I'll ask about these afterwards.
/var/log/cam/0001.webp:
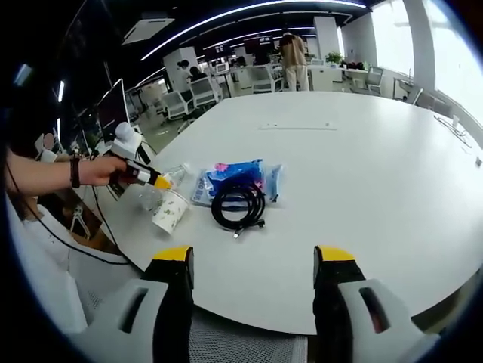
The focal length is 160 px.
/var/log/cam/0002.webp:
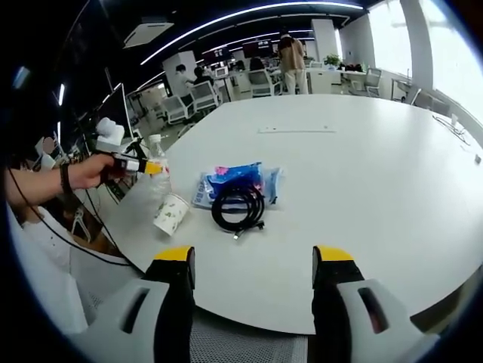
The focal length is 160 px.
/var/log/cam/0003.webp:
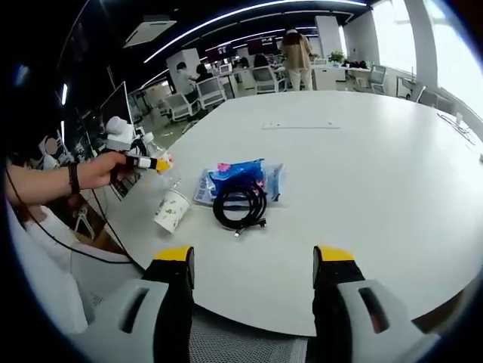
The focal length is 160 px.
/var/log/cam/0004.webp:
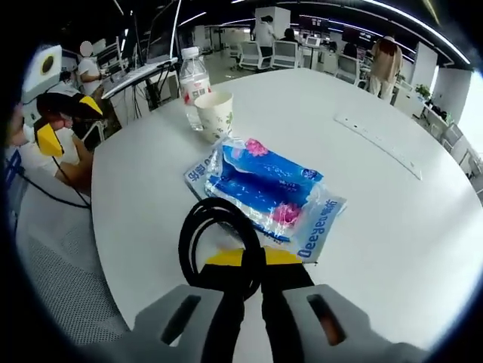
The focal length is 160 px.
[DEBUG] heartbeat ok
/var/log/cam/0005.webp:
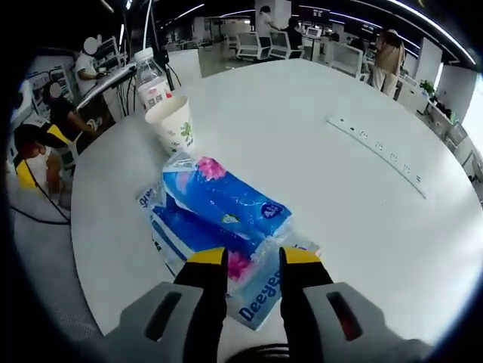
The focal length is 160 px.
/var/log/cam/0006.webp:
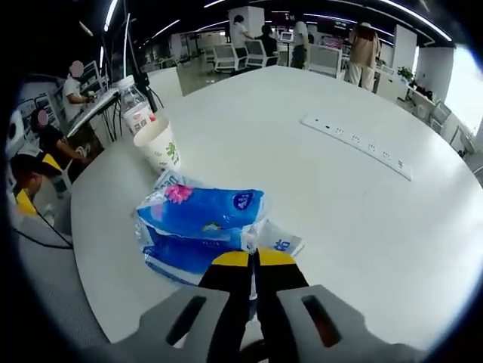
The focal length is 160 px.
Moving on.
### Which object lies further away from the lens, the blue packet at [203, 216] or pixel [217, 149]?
Pixel [217, 149].

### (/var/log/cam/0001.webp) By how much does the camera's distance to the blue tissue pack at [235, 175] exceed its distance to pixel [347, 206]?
8 cm.

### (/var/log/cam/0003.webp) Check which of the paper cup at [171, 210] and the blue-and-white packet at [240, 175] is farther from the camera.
The blue-and-white packet.

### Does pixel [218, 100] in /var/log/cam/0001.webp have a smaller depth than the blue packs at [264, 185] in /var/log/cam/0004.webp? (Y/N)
N.

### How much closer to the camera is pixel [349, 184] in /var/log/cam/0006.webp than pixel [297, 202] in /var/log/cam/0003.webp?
8 cm.

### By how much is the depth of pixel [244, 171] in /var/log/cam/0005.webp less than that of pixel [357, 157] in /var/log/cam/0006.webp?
4 cm.

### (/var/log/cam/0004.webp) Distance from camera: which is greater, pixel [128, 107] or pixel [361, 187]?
Pixel [128, 107].

